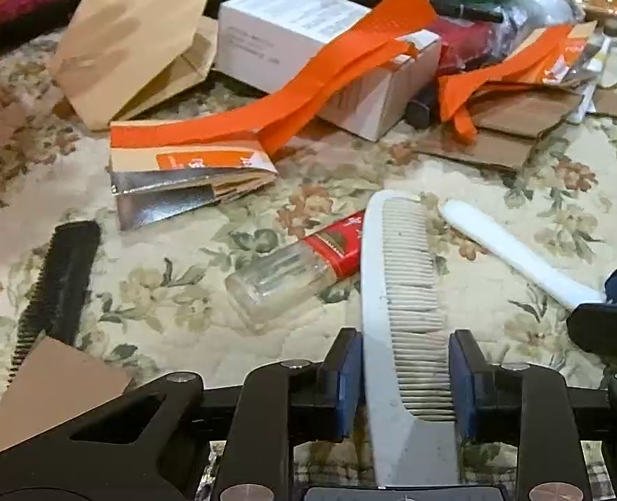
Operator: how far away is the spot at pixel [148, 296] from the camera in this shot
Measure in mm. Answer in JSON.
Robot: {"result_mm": 194}
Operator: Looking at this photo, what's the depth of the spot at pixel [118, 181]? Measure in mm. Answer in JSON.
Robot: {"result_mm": 210}
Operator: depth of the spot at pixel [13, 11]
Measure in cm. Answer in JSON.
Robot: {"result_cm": 40.0}
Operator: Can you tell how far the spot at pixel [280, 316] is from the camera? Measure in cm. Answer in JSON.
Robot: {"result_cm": 18.7}
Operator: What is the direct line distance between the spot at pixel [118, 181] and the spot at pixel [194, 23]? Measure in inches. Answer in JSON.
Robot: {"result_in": 5.0}
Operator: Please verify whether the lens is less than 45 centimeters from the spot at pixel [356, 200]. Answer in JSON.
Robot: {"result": true}
